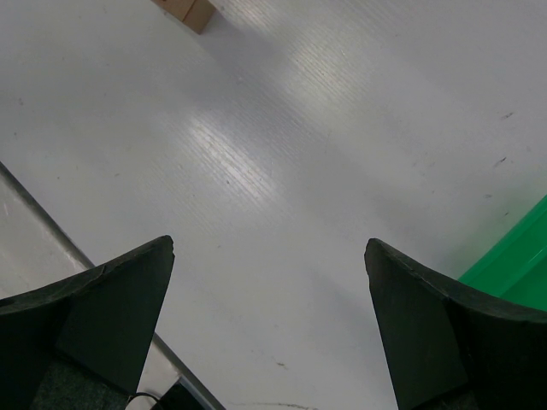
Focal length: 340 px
<question>lateral delta fingertips to the bright green plastic bin near [511, 272]
Roughly is fine.</question>
<answer>0.17m right</answer>
<question>Estimate how much forward motion is left before the fingertips come level with the bright green plastic bin near [511, 272]. Roughly is fine.</question>
<answer>0.03m</answer>
